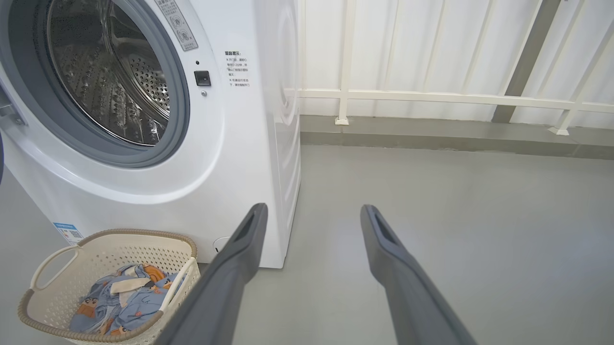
From the camera, how far is the basket @ (110, 234)?
1) 51.6 centimeters
2) 32.3 centimeters
1)
depth from camera for the low kerb @ (431, 133)
1) 110.5 centimeters
2) 201.0 centimeters
1)
Distance between the low kerb @ (431, 133) and the white railing @ (431, 96) please
1) 25.5 centimeters
2) 17.2 centimeters
3) 37.8 centimeters
2)
Estimate the camera's range to the white railing @ (431, 96).
1) 106.7 centimeters
2) 50.5 centimeters
1)
